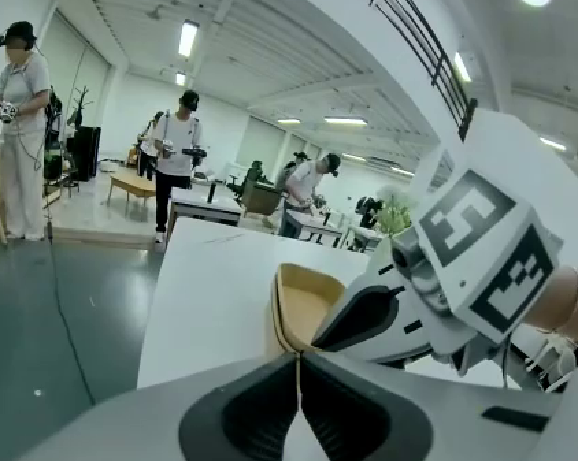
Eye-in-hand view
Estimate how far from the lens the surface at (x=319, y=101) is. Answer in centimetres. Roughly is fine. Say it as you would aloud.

four hundred eight centimetres

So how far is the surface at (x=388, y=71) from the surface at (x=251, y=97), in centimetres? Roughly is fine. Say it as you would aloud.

four hundred one centimetres

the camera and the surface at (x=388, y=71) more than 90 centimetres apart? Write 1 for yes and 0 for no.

1

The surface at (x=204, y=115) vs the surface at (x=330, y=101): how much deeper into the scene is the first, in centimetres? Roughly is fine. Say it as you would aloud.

eighty-eight centimetres

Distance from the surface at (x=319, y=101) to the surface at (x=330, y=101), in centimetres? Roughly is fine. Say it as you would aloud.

twenty-seven centimetres

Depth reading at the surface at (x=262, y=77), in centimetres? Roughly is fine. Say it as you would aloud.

three hundred seventy centimetres

